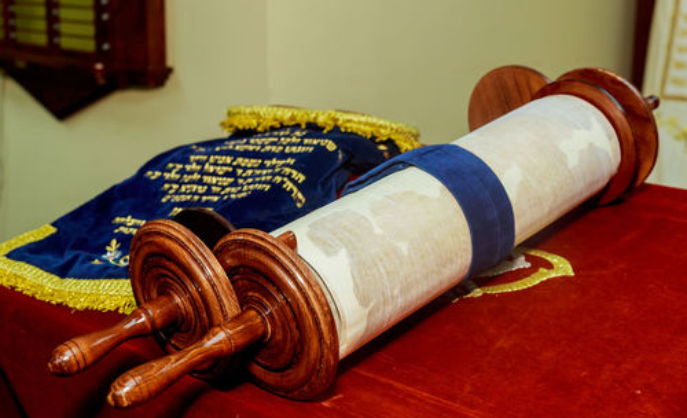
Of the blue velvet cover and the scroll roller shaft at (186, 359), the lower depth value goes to the scroll roller shaft.
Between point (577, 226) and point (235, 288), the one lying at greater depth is point (577, 226).
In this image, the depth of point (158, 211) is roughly 1.34m.
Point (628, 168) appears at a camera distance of 1.34m.
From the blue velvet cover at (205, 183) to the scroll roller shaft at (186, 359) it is 0.54m.
